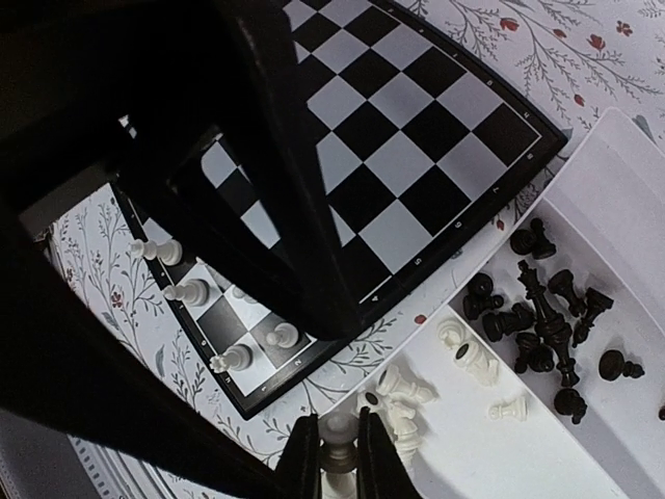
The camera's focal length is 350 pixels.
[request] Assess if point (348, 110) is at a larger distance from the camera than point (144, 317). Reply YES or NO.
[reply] NO
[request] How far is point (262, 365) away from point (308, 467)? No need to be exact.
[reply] 16 cm
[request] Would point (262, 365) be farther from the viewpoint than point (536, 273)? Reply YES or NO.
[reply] YES
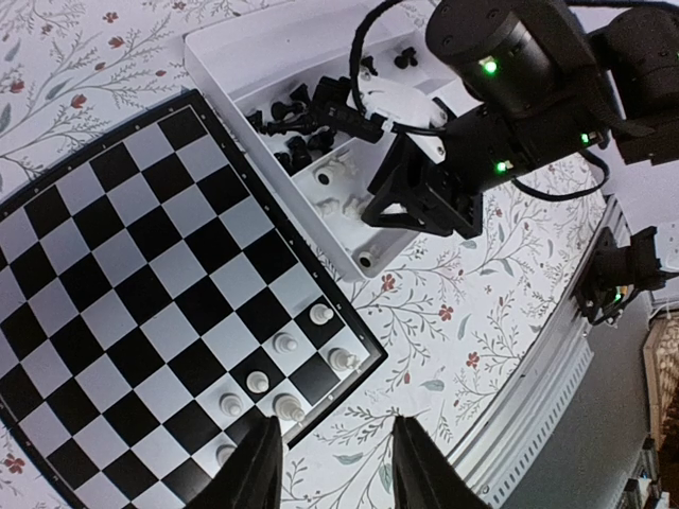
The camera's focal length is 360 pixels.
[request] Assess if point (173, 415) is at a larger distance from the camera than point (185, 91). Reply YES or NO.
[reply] NO
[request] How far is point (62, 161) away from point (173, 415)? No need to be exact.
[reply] 21 cm
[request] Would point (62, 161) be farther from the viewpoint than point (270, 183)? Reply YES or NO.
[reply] NO
